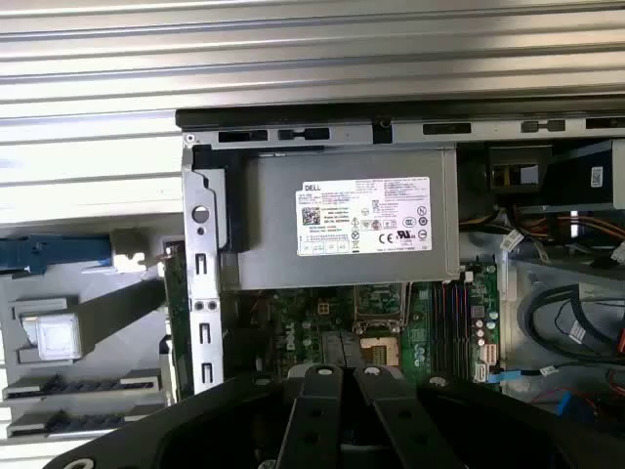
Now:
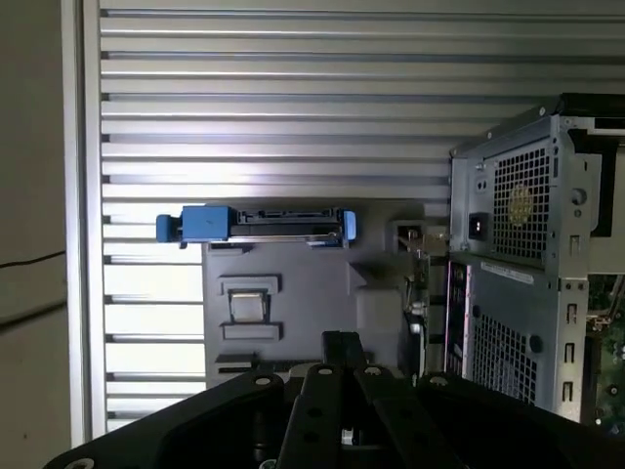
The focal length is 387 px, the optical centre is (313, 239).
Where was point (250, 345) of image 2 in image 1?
[49, 367]
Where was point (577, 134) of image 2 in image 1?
[201, 150]
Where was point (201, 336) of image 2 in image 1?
[5, 361]
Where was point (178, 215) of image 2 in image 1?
out of view
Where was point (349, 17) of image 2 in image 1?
[124, 35]
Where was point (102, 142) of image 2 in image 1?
out of view
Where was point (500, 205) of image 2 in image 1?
hidden
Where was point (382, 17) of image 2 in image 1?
[157, 32]
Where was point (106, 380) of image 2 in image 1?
out of view
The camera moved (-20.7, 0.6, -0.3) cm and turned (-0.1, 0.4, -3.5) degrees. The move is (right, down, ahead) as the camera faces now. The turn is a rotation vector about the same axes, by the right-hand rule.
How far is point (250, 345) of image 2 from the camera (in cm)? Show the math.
Match in image 1: (49, 367)
Lens distortion: small
With the camera's turn undone = (49, 367) rotated by (0.1, -0.4, 3.5) degrees = (38, 350)
Disparity in x = 38 − 250 = -212 px
Pixels from centre = 38 − 313 = -275 px
Depth = (focal length × move right − pixels from centre × move ahead) ÷ disparity = (387 × (-20.7) − (-275) × (-0.3)) ÷ (-212) = (-8010.9 − 82.5) ÷ (-212) = -8093.4 ÷ (-212) = 38.2 cm
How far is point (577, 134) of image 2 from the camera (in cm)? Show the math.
Match in image 1: (201, 150)
Lens distortion: small
With the camera's turn undone = (201, 150) rotated by (0.1, -0.4, 3.5) degrees = (204, 142)
Disparity in x = 204 − 577 = -373 px
Pixels from centre = 204 − 313 = -109 px
Depth = (focal length × move right − pixels from centre × move ahead) ÷ disparity = (387 × (-20.7) − (-109) × (-0.3)) ÷ (-373) = (-8010.9 − 32.7) ÷ (-373) = -8043.6 ÷ (-373) = 21.6 cm
